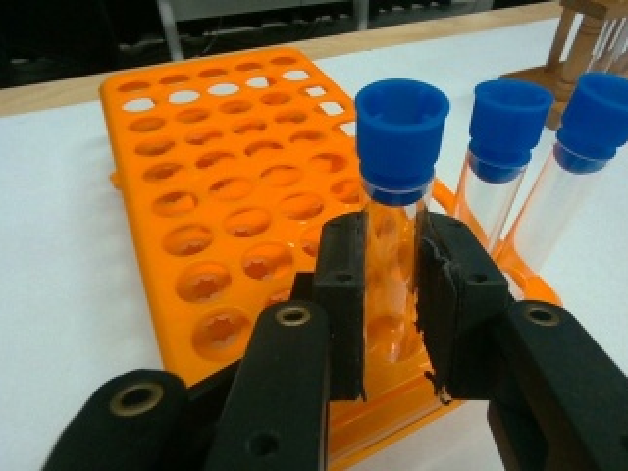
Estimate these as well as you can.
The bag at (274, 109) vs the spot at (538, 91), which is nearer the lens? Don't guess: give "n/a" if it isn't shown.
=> n/a
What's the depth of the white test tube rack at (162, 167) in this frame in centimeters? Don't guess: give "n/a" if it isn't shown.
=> n/a
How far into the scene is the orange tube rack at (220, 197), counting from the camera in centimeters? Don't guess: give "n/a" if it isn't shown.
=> about 18 centimeters
